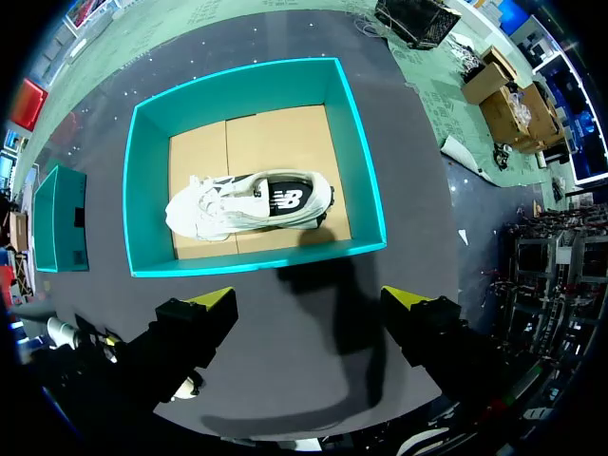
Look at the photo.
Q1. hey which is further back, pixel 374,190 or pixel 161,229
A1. Pixel 161,229

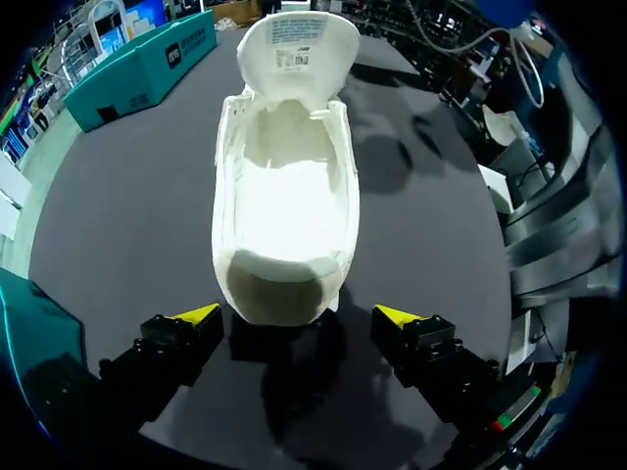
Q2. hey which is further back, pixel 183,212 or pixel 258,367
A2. Pixel 183,212

